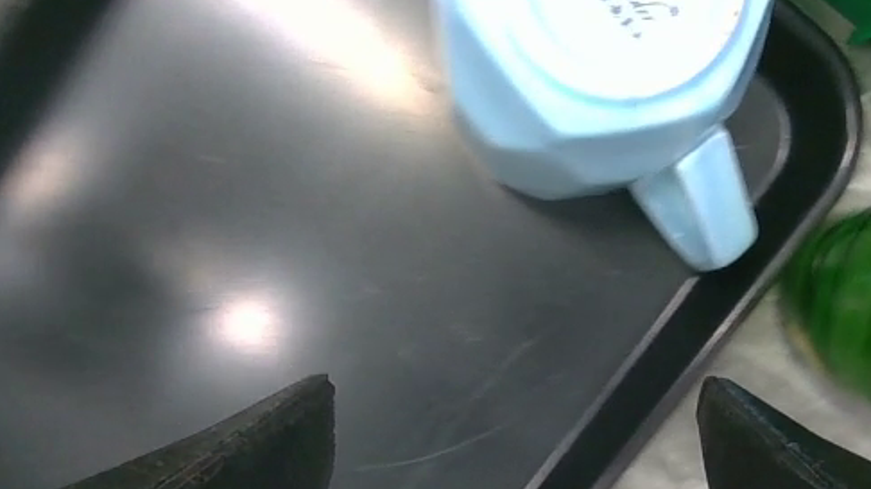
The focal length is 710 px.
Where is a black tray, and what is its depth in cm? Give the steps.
Position in the image: (210, 219)
Edges: (41, 2), (628, 458)
Size in pixels = √((628 − 41)² + (458 − 2)²) = 743 px
Actual size ≈ 23.3 cm
Depth = focal length × actual size ÷ size in pixels = 710 × 23.3 ÷ 743 = 22.3 cm
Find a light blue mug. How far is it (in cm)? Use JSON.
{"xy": [601, 6], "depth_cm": 13.2}
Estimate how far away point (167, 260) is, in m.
0.240
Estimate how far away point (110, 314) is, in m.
0.242
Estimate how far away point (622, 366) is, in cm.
25.6
